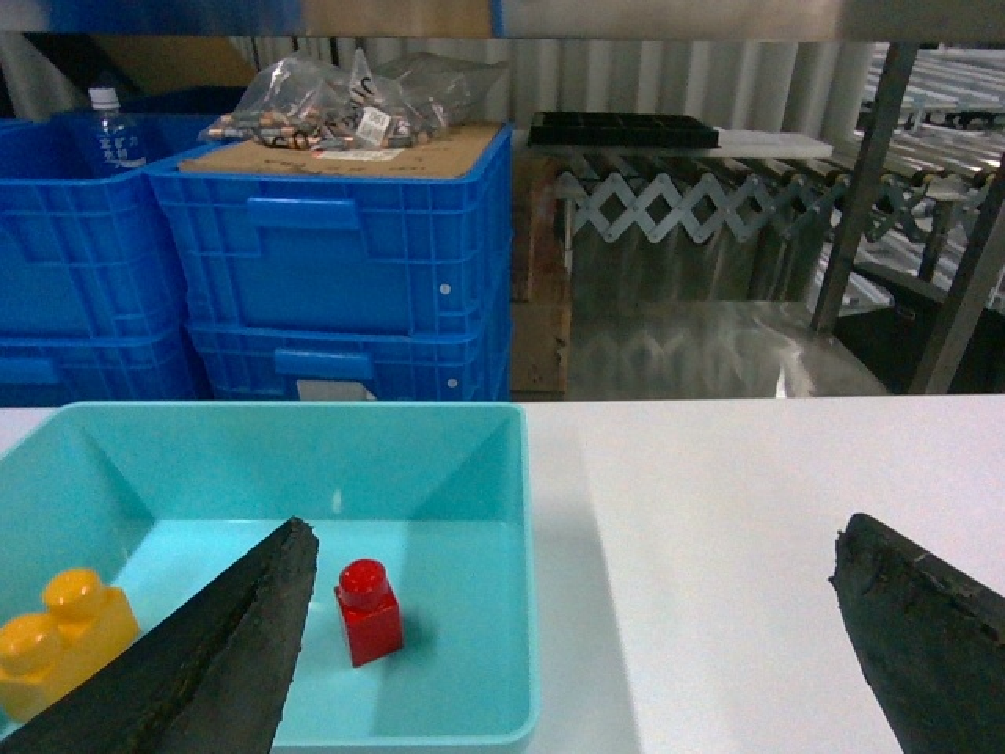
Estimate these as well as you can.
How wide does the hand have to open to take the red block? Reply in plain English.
The physical width of the red block comes out to 31mm.
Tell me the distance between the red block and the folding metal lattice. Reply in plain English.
The Euclidean distance from the red block to the folding metal lattice measures 1396mm.
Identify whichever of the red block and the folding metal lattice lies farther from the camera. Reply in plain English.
Comparing the red block with the folding metal lattice, the object at greater depth is the folding metal lattice.
